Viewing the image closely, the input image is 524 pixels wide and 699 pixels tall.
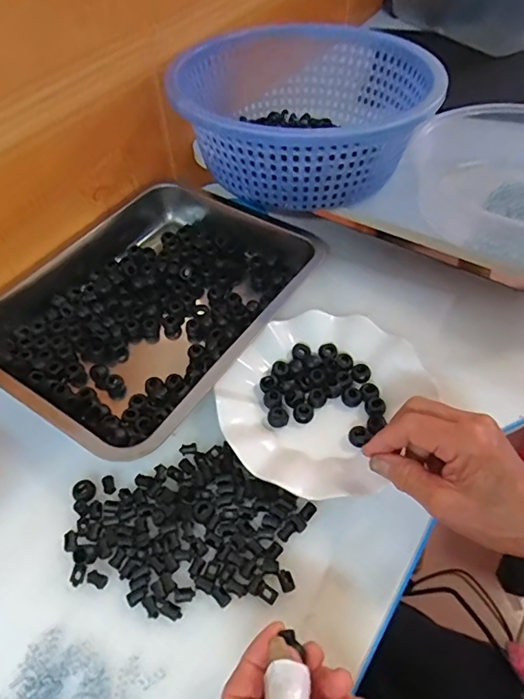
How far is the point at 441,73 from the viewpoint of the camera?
517mm

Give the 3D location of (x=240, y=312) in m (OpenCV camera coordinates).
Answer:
(-0.022, -0.038, 0.515)

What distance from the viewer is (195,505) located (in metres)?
0.396

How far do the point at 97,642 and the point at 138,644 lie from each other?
0.091 ft

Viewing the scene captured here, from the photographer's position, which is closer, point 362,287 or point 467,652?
point 467,652

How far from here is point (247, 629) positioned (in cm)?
34.5

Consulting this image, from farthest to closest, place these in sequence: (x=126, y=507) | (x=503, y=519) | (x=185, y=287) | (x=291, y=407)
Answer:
(x=185, y=287) → (x=291, y=407) → (x=126, y=507) → (x=503, y=519)

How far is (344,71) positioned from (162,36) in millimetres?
226

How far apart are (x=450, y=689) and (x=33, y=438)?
1.315ft

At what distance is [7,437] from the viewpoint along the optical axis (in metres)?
0.439

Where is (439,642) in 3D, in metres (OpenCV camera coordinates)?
(0.151, 0.249, 0.430)

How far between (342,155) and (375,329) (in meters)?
0.164

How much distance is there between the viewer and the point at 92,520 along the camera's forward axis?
39.3 cm

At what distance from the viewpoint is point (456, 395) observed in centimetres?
45.9

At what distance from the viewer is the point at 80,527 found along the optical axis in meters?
0.390

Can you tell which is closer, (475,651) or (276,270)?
(475,651)

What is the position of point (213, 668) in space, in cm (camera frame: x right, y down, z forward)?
(-3.2, 21.1, 33.4)

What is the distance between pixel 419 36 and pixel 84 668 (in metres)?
1.045

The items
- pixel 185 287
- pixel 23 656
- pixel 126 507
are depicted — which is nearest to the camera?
pixel 23 656

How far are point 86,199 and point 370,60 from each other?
37.1 cm

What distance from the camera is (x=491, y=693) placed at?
401 mm

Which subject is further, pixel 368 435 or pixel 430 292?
pixel 430 292

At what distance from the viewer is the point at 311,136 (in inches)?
17.26
